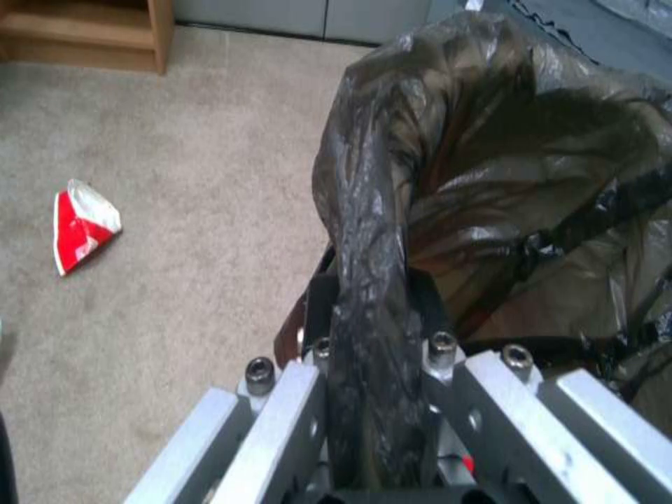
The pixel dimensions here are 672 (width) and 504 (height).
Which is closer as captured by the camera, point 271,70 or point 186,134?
point 186,134

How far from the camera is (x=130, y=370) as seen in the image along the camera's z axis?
558mm

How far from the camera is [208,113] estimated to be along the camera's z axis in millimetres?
1022

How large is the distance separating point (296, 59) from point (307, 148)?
1.612 feet

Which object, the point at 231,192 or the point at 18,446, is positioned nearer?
the point at 18,446

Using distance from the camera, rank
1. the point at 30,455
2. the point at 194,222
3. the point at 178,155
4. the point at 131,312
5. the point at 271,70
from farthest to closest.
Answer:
the point at 271,70 → the point at 178,155 → the point at 194,222 → the point at 131,312 → the point at 30,455

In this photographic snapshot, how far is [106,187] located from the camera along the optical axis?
782mm

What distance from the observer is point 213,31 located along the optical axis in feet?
4.450

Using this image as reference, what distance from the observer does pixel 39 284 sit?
61.3 centimetres

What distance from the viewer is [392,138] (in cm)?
12.8

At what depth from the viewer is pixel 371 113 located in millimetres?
129

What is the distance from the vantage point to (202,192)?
824 mm

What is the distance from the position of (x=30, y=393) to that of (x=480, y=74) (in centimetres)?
67.5

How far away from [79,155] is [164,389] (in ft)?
1.857

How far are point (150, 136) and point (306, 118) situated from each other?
452mm

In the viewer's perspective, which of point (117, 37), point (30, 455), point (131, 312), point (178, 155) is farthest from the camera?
point (117, 37)

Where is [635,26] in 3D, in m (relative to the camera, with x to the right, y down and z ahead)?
(0.916, -0.529, 1.058)

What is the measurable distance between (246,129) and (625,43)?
1.032 meters

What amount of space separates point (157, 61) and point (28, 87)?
0.336m

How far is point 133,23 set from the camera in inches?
43.64

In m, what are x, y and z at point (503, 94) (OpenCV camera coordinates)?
(0.076, -0.055, 0.157)

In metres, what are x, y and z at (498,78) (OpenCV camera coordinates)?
(0.071, -0.059, 0.151)
